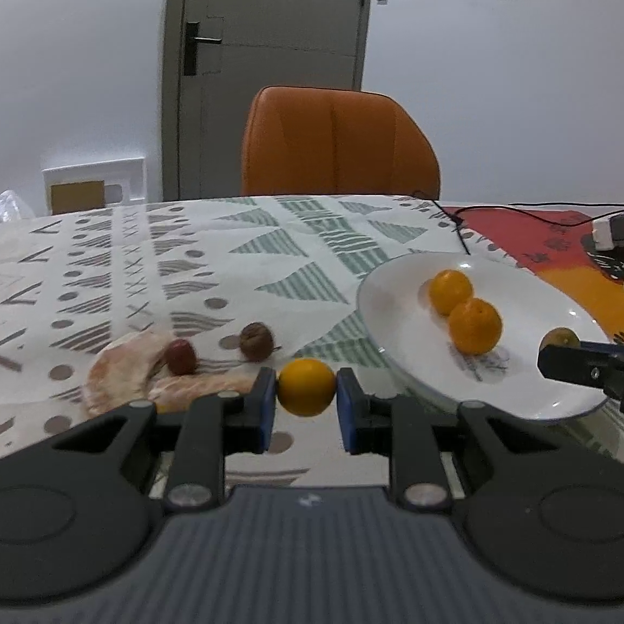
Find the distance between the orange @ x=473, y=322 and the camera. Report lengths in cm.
27.1

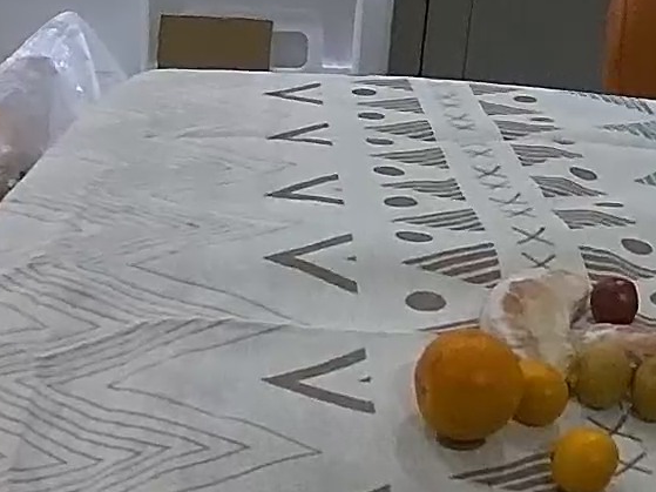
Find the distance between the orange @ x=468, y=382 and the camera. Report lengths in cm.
31.2

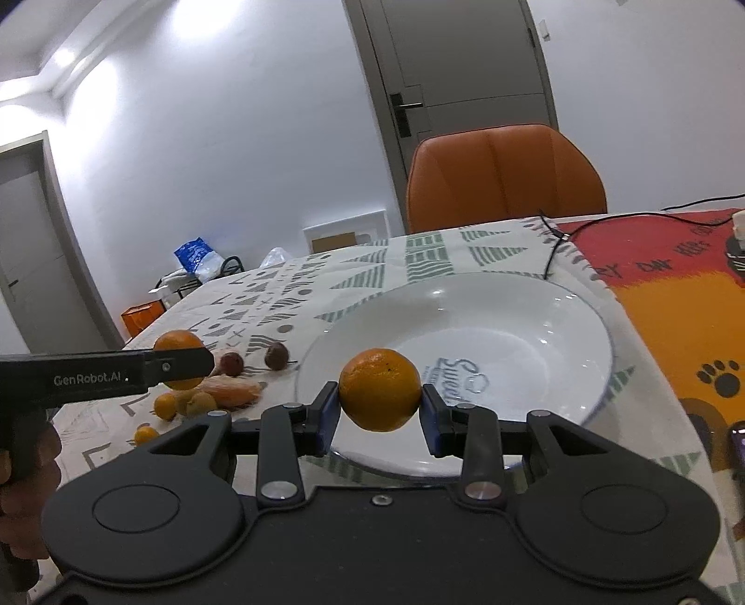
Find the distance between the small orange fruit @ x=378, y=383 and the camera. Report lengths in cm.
12.5

